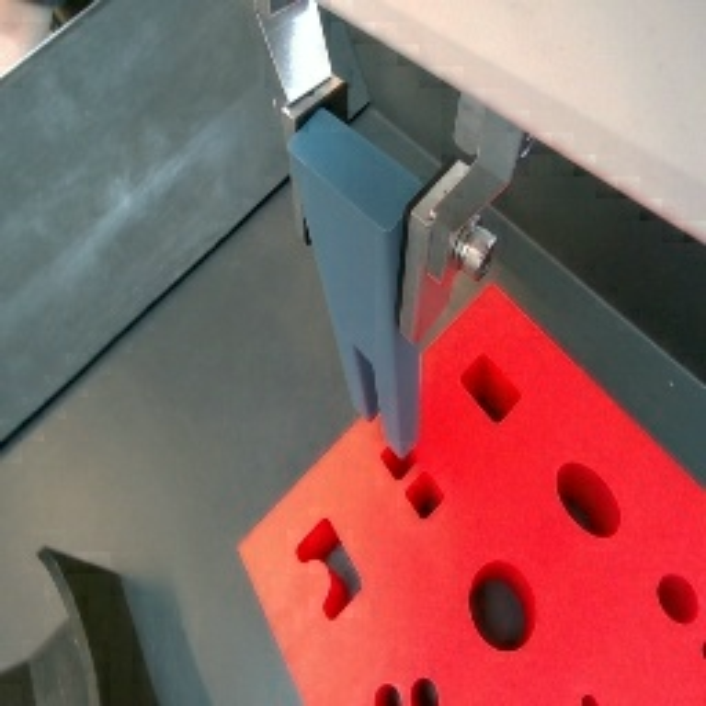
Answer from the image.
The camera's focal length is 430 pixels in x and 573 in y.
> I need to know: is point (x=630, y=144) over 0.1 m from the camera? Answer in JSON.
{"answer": false}
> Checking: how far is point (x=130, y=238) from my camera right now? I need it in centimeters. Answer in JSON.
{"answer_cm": 43.3}
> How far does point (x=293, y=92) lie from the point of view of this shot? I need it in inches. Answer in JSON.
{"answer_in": 4.8}
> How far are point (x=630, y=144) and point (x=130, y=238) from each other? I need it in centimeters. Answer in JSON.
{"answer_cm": 45.6}
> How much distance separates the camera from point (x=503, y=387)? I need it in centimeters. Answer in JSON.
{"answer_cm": 29.4}
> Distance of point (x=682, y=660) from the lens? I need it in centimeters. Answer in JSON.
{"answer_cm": 20.9}
